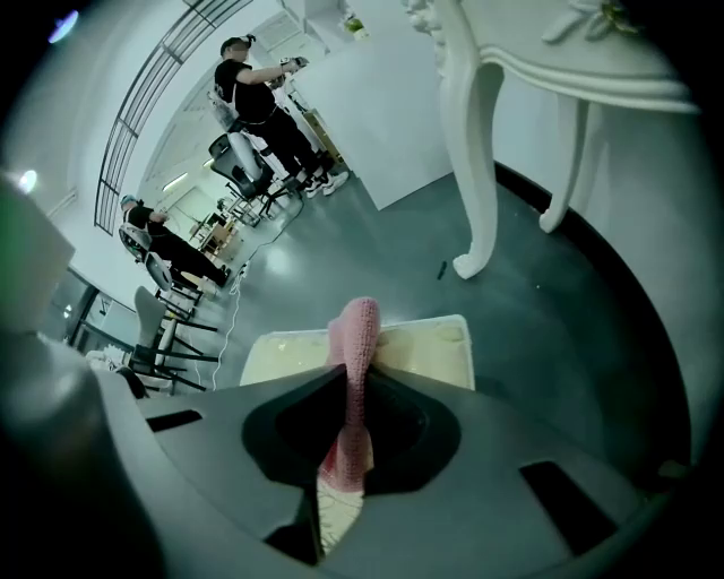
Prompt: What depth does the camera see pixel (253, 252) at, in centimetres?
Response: Its depth is about 165.8 centimetres.

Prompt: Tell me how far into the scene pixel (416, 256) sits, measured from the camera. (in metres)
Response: 0.650 metres or so.

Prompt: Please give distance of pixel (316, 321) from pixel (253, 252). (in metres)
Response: Roughly 1.393 metres.

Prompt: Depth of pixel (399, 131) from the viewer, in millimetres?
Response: 599 millimetres or so.

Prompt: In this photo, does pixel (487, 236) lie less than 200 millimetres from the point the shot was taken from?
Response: No.

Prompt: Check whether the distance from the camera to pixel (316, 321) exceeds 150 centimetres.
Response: No.

